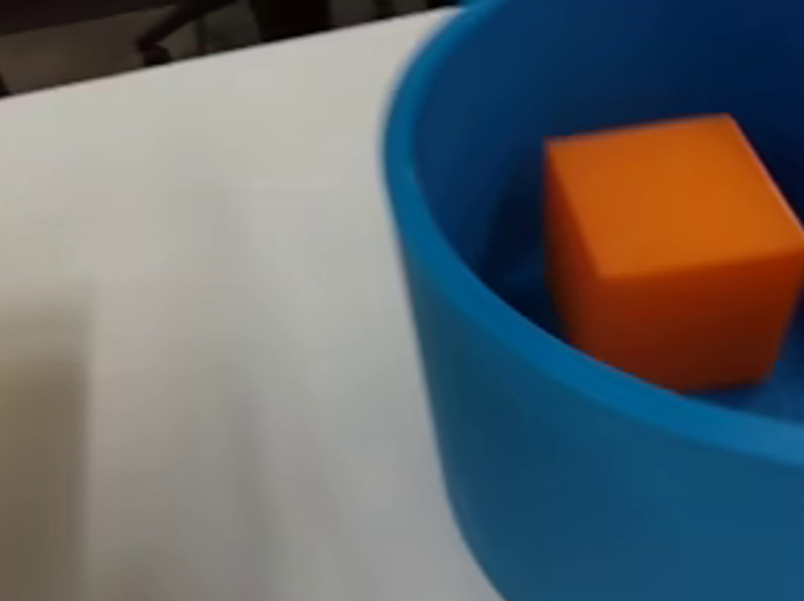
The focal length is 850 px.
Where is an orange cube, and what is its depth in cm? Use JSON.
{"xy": [678, 241], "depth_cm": 21.0}
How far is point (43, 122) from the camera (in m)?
0.381
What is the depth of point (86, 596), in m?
0.230
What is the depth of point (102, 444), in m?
0.263
